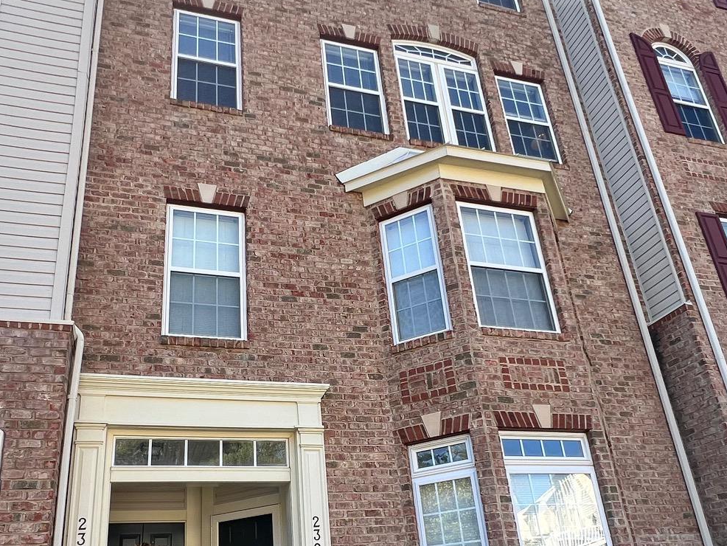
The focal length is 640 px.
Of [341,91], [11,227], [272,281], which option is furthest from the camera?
[341,91]

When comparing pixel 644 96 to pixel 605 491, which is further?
pixel 644 96

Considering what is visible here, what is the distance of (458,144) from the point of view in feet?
32.7

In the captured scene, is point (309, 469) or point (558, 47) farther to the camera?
point (558, 47)

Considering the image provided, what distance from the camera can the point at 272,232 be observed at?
8.17m

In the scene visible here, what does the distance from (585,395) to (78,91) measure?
6.88 meters

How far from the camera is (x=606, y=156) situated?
443 inches

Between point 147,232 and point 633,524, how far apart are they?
674cm

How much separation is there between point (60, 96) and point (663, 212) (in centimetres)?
839

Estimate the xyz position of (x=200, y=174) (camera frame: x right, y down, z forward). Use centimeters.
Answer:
(-212, -121, 828)

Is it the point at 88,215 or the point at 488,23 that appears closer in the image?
the point at 88,215

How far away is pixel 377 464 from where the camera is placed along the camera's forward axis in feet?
22.8

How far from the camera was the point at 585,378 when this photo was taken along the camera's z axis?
25.4 ft

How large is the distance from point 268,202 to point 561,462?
188 inches

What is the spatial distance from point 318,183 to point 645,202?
5088 mm

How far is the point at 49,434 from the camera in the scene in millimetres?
5309

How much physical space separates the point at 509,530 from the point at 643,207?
6.04 meters

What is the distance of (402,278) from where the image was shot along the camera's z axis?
8.26 meters

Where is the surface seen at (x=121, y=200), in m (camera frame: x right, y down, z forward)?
(-2.93, -0.83, 7.64)

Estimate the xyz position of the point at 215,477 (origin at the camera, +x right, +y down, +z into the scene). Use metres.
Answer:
(-1.58, 2.18, 6.39)

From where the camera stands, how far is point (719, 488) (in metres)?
8.07

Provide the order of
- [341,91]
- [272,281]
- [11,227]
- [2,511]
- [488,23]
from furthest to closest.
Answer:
1. [488,23]
2. [341,91]
3. [272,281]
4. [11,227]
5. [2,511]

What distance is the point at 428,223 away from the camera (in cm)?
846
